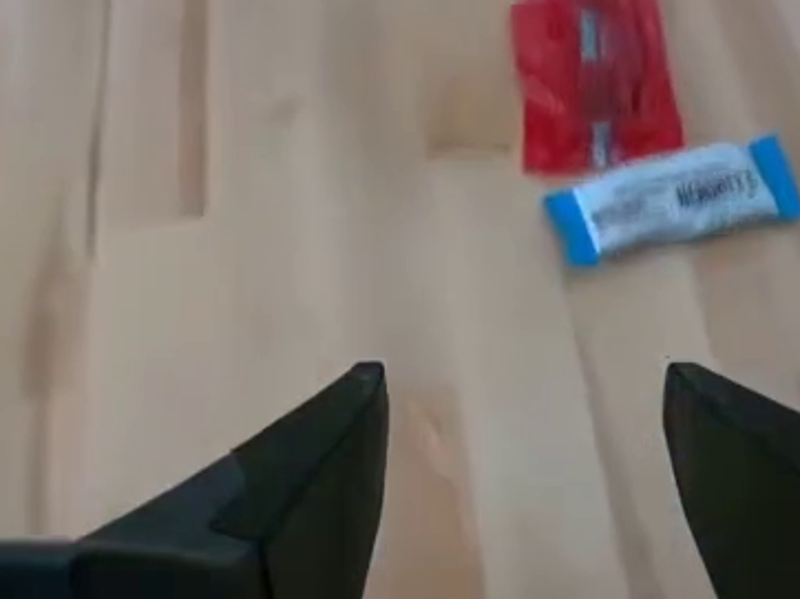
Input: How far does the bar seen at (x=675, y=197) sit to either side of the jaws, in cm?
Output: Should be 6.7 centimetres right.
